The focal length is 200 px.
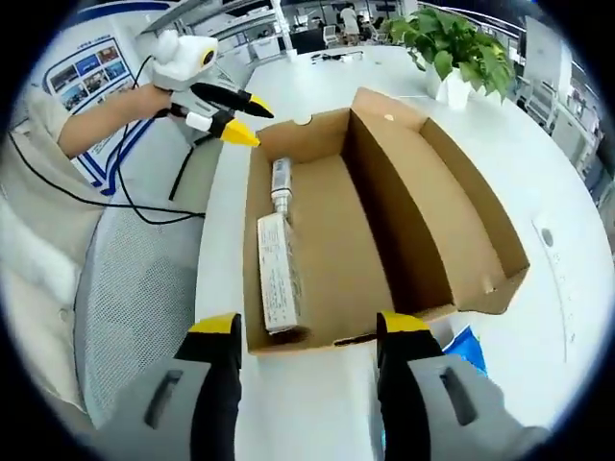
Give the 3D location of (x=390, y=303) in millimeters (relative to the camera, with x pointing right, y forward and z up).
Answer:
(90, 196, -83)

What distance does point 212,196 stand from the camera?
1.167 feet

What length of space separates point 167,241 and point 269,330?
0.775ft

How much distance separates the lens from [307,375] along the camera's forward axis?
0.17 m

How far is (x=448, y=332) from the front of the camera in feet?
0.53

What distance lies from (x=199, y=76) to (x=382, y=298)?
0.35 m

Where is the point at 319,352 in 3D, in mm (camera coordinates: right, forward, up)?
(13, 185, -134)

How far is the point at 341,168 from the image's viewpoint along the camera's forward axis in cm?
31.6

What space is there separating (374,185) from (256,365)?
26.8 centimetres

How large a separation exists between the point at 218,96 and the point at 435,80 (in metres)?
0.54

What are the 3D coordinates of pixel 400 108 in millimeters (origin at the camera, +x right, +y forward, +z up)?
(154, 270, 198)

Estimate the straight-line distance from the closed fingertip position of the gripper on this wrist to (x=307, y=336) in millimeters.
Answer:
94

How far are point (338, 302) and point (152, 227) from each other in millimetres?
293

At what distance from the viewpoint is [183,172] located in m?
1.89

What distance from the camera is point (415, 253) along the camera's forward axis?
0.551 feet

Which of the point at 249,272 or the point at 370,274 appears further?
the point at 370,274

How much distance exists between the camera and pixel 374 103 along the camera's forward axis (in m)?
0.26

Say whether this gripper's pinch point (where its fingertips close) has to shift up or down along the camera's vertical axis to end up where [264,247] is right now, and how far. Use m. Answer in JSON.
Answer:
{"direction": "up", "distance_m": 0.036}

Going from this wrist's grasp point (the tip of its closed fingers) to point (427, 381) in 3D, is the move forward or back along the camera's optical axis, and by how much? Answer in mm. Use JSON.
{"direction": "back", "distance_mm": 87}

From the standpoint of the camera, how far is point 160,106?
0.576ft

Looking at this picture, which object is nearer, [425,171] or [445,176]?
[425,171]

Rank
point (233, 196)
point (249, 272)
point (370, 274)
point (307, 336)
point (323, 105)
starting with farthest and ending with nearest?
1. point (323, 105)
2. point (233, 196)
3. point (370, 274)
4. point (307, 336)
5. point (249, 272)

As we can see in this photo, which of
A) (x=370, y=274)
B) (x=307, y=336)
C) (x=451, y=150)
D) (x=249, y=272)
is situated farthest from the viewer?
(x=451, y=150)

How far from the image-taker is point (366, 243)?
24.0cm

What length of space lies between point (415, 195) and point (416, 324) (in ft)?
0.40

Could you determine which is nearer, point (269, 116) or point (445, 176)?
point (445, 176)

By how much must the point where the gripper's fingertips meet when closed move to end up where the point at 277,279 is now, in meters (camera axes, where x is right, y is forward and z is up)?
(-0.038, 0.046, 0.009)
